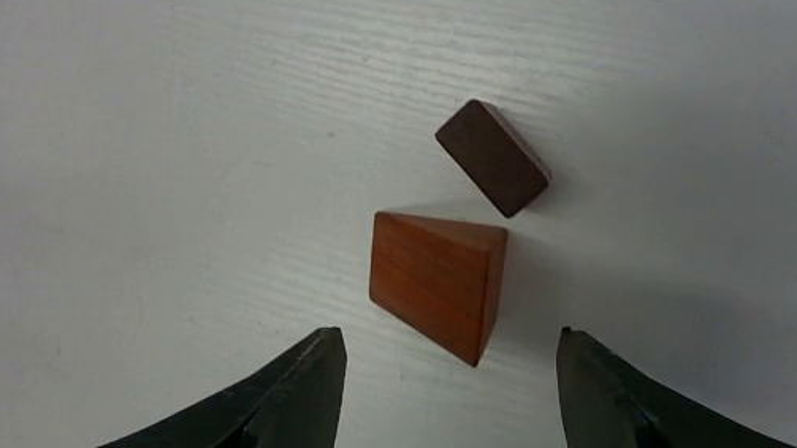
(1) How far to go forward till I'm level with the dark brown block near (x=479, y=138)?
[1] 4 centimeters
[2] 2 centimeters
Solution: 1
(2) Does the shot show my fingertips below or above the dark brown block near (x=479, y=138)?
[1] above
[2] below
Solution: 2
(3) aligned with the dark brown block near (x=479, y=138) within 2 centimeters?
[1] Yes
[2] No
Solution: 2
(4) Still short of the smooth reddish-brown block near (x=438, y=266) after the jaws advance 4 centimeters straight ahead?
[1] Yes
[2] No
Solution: 2
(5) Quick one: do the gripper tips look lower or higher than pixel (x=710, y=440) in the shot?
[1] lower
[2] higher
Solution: 2
